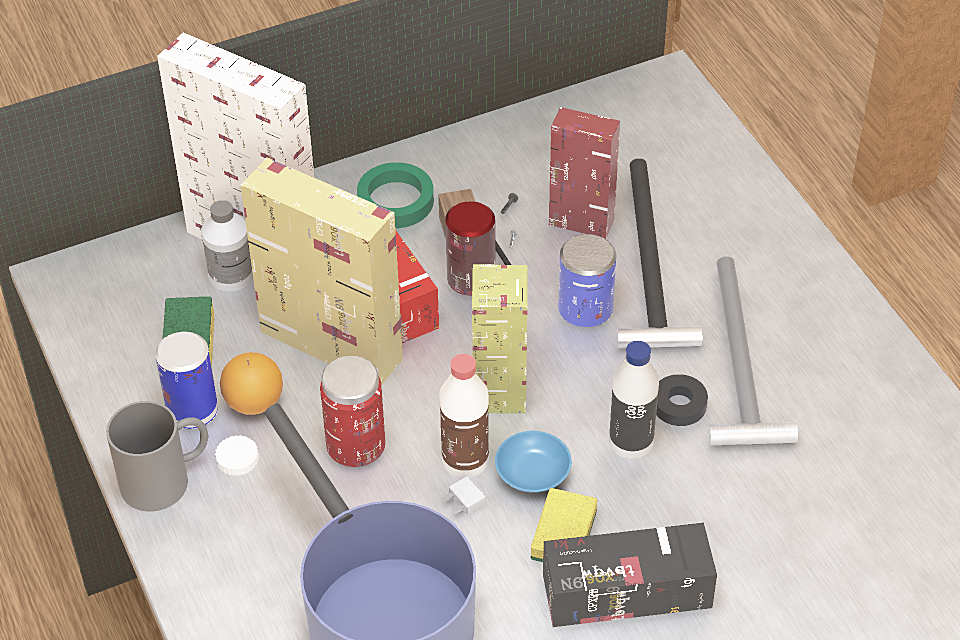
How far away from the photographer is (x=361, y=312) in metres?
2.495

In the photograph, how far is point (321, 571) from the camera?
234.3 cm

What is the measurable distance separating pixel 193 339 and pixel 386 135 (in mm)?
622

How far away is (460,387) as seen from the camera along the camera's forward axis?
7.814ft

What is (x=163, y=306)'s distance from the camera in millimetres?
2689

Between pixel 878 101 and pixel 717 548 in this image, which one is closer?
pixel 717 548

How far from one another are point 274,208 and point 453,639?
580mm

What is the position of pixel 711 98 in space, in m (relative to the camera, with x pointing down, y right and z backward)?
(-0.329, 0.344, -2.955)

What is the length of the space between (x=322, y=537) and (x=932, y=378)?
33.14 inches

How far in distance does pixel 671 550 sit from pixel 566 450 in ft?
0.739

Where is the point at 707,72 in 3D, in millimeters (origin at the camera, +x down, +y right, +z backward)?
(-540, 497, -4346)

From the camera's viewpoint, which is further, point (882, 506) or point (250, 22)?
point (250, 22)

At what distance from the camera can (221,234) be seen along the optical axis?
2635mm

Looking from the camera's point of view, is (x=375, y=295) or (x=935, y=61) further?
(x=935, y=61)

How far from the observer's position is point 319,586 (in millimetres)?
2352

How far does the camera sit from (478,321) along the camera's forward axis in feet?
7.963

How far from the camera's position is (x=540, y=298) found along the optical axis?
2.693m
